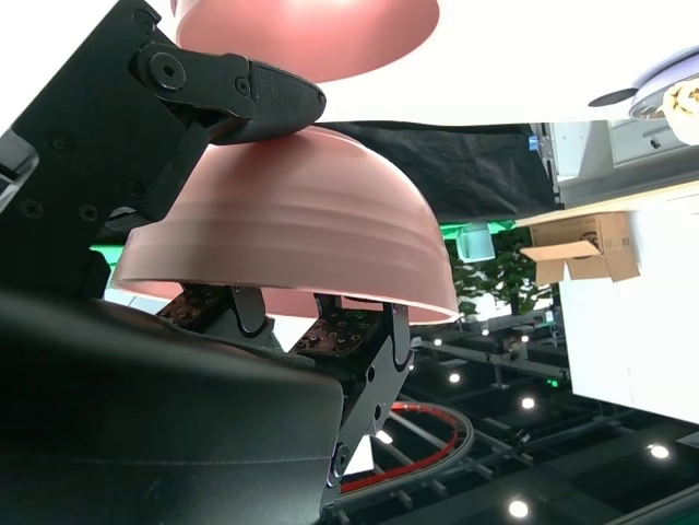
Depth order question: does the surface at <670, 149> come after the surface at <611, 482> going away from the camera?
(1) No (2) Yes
1
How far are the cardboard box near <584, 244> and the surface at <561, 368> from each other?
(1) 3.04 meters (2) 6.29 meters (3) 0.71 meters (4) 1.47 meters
1
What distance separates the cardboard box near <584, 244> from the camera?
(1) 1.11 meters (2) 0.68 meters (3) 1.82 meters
3
